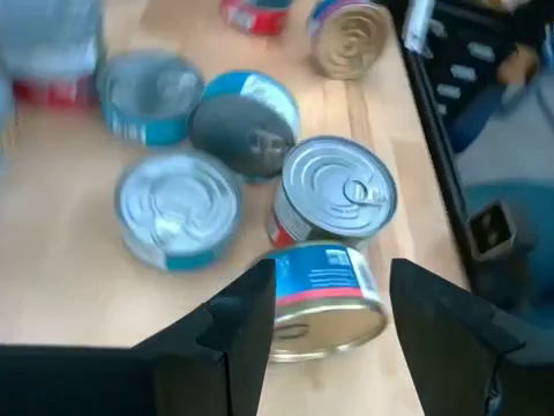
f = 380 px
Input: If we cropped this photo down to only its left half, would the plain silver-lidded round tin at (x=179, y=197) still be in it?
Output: yes
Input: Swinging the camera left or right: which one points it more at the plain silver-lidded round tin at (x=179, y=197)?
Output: left
